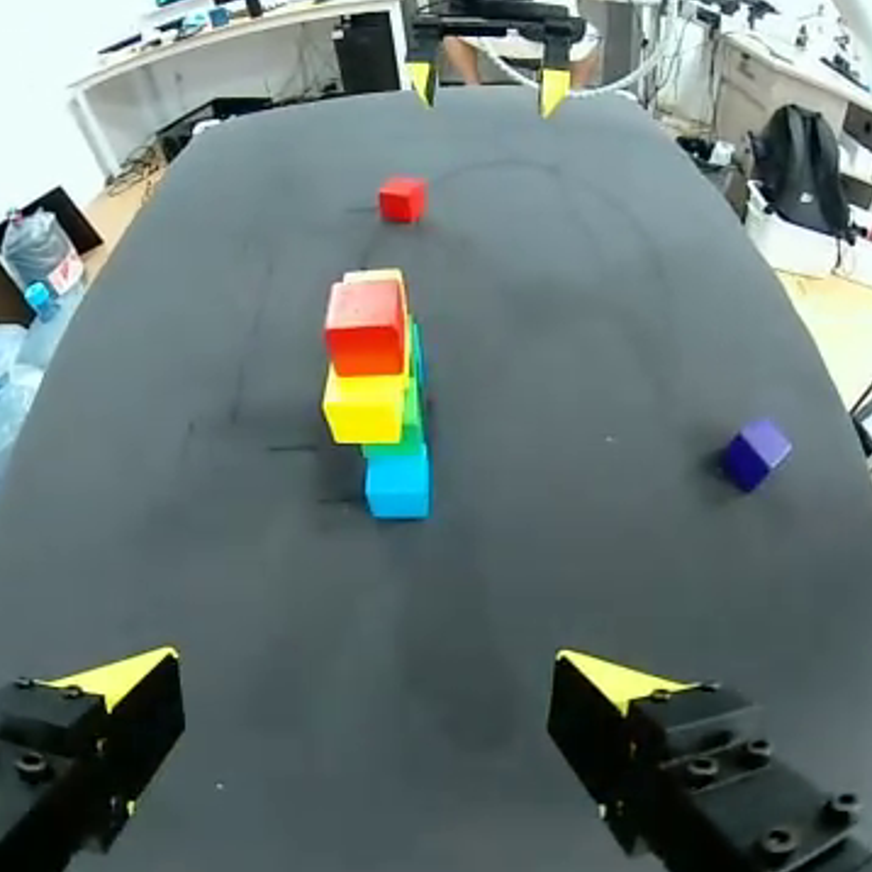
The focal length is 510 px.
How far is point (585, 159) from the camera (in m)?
0.454
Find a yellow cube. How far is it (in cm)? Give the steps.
Location: (366, 405)
Endpoints: (322, 404), (402, 410)
Apparent size = √((402 − 322)² + (410 − 404)²) = 80 px
Actual size ≈ 3.4 cm
Depth = focal length × actual size ÷ apparent size = 510 × 3.4 ÷ 80 = 21.7 cm
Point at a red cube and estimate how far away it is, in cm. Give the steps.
Location: (366, 320)
Endpoints: (325, 328), (405, 328)
Apparent size = 405 − 325 = 80 px
Actual size ≈ 3.2 cm
Depth = focal length × actual size ÷ apparent size = 510 × 3.2 ÷ 80 = 20.4 cm
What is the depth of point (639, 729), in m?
0.066
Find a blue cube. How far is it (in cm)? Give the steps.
Location: (398, 485)
Endpoints: (366, 482), (429, 482)
Apparent size = 429 − 366 = 63 px
Actual size ≈ 3.2 cm
Depth = focal length × actual size ÷ apparent size = 510 × 3.2 ÷ 63 = 25.9 cm
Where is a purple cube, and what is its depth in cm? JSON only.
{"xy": [761, 446], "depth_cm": 23.2}
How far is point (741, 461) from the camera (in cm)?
24.6
